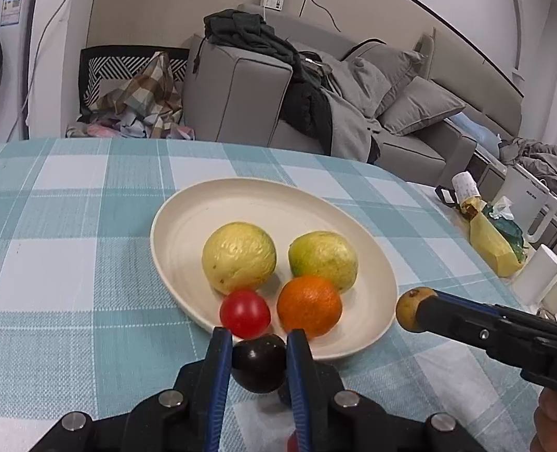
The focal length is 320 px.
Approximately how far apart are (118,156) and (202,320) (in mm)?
258

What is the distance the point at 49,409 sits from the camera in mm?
112

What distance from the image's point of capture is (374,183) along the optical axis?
1.606ft

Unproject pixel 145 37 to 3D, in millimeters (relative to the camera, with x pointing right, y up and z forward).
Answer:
(-608, 915, 1231)

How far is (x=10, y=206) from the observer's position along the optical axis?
0.703 ft

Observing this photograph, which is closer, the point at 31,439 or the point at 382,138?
the point at 31,439

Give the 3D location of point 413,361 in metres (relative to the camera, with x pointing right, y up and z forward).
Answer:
(0.108, -0.104, 0.219)

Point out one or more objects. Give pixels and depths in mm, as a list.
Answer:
- dark plum (259, 364): 114 mm
- counter (8, 293): 153 mm
- cream plate (184, 219): 255 mm

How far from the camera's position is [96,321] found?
167 millimetres

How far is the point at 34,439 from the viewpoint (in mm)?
95

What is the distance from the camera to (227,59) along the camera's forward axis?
0.853 metres

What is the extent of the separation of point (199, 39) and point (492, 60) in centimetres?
245.5

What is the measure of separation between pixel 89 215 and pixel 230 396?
0.627 feet

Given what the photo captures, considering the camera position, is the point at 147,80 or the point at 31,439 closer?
the point at 31,439

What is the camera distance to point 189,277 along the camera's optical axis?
0.215 metres

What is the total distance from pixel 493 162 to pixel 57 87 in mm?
2001

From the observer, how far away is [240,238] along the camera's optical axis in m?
0.197

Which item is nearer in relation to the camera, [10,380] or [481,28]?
[10,380]
